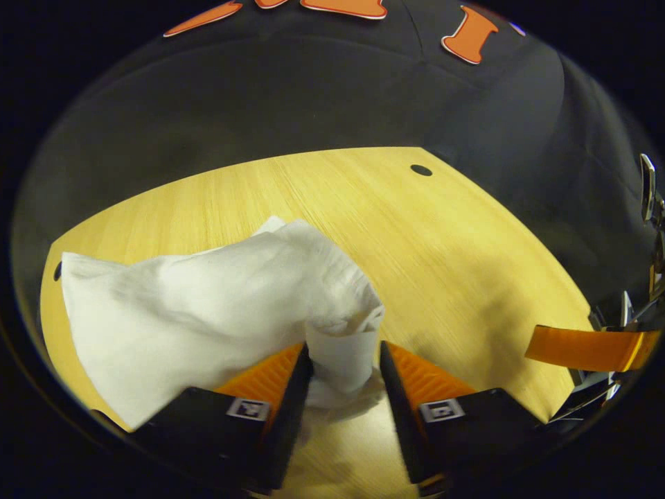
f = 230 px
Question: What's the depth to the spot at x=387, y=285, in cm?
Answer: Its depth is about 27.5 cm.

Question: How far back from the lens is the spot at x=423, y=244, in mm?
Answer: I'd say 333 mm.

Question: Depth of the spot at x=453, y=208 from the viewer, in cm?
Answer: Somewhere near 41.6 cm.

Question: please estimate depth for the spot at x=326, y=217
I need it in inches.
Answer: It's roughly 14.0 in from the lens.

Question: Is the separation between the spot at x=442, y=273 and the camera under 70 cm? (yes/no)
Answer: yes

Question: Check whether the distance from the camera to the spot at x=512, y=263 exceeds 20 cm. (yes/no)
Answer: yes

